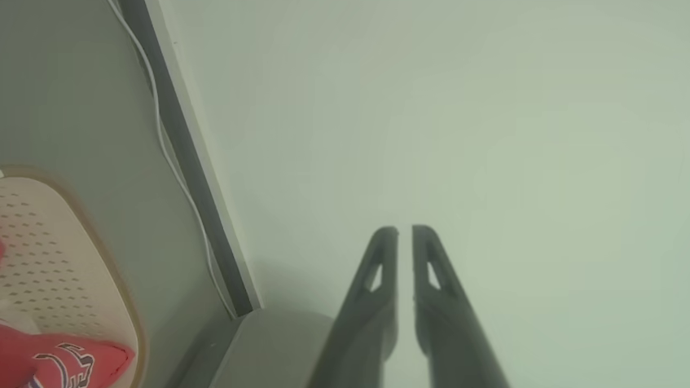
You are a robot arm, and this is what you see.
Operator: Which object has the greater depth, the basket seen at (53,238) or point (244,241)?
Robot: point (244,241)
Operator: Guess how far point (679,323) is from the lens. Answer in mm. A rough figure will do. Just the number.
Robot: 784
Operator: what depth is point (665,62) at
Answer in mm. A rough figure will do. Just the number.
Robot: 576
Operator: How far is point (612,138) from me, looking through this camera? Answer in mm. A rough figure will do. Just the number.
Robot: 652
Operator: How much extra distance from the camera does point (140,154) have compared with point (60,173)? Answer in mm. A rough figure will do. Just the number.
Robot: 157
Operator: Can you tell how far point (64,286) is from the camera? Answer in mm. A rough figure will do. Just the number.
Robot: 499
